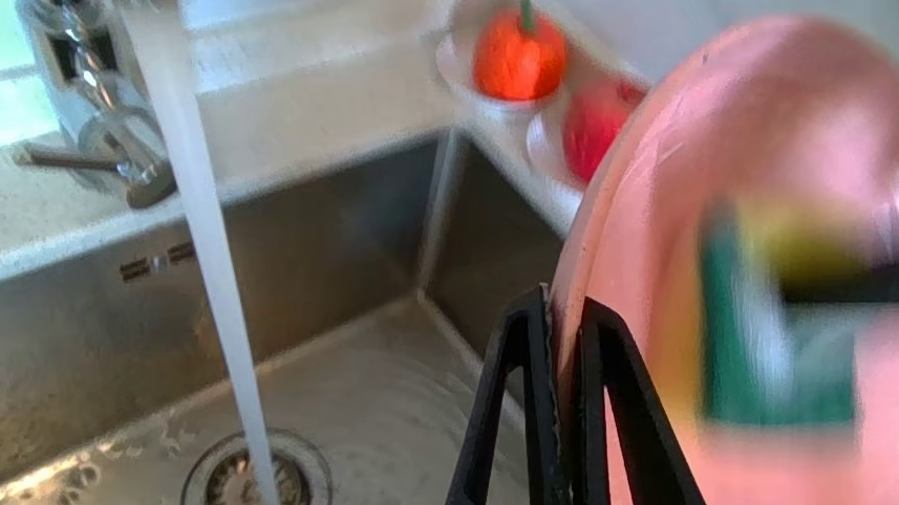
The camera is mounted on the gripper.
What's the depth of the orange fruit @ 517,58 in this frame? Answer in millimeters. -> 544 mm
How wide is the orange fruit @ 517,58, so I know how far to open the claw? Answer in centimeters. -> 7.6 cm
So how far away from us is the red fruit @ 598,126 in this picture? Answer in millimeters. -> 503 mm
